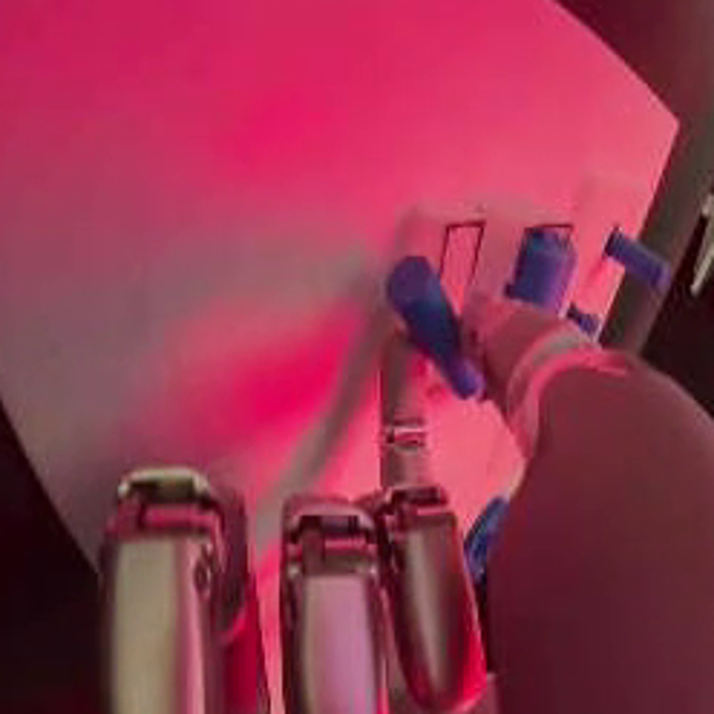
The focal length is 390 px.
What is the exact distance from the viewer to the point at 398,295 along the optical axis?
0.402 feet

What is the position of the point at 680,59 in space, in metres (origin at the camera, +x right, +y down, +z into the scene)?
(0.205, -0.187, 0.187)

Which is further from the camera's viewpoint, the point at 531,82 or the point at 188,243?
the point at 531,82

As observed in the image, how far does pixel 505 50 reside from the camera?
0.364 ft

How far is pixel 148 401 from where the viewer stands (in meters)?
0.09

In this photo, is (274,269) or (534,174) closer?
(274,269)

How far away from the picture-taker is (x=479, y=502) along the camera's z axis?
0.28 meters

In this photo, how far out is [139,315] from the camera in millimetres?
83

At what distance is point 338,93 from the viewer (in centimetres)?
9.0

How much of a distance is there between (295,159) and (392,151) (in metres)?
0.03

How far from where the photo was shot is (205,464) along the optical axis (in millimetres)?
108

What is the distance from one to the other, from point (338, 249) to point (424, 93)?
0.04 m

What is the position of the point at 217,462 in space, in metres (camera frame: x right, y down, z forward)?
(-0.041, 0.022, 0.110)

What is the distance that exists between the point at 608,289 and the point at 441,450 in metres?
0.20

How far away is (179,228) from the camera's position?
8.2cm

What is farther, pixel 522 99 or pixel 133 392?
pixel 522 99

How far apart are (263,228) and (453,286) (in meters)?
0.07

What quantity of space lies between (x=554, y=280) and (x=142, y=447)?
140 millimetres

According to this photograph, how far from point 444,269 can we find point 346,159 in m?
0.04

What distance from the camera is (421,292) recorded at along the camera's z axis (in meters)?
0.12

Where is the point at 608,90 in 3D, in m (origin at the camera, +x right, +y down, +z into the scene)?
(0.114, -0.114, 0.154)
